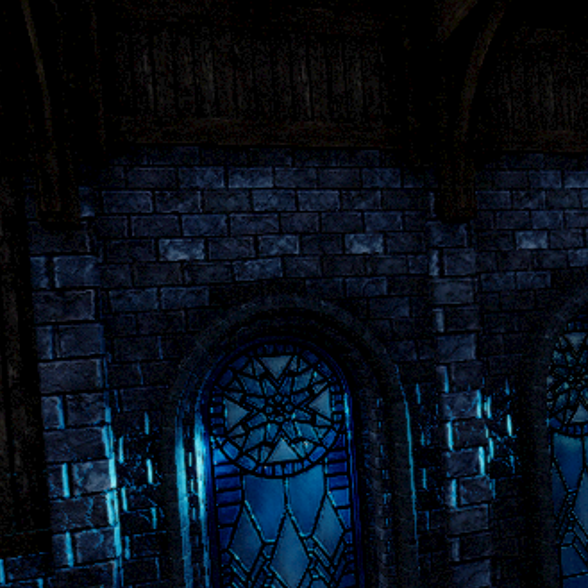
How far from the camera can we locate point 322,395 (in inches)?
195

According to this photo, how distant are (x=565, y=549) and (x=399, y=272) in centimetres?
327

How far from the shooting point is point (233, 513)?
4.73 meters

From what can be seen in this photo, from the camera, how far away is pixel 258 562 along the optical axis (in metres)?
4.73

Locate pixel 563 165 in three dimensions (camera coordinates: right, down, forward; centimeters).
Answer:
(248, -117, 509)

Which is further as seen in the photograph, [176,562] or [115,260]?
[115,260]

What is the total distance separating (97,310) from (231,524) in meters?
2.05

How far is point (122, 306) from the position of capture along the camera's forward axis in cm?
436

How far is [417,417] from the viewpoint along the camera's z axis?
4651 millimetres

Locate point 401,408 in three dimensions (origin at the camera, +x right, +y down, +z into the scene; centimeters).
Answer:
(85, 90, 435)

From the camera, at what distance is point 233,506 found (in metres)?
4.74

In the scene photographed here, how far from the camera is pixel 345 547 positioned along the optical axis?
4856 millimetres

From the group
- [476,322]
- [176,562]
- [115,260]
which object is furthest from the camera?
[476,322]

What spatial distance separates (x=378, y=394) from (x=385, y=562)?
4.52ft

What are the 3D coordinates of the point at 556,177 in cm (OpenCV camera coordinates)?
(240, -105, 506)

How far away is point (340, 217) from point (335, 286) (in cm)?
57

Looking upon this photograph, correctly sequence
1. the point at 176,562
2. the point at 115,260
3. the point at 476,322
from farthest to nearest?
the point at 476,322 > the point at 115,260 > the point at 176,562

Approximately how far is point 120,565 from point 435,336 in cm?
297

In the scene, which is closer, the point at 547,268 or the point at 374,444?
the point at 374,444

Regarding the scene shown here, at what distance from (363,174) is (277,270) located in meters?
1.08

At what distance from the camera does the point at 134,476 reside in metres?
4.26

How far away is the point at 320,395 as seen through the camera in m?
4.94

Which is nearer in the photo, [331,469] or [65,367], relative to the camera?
[65,367]
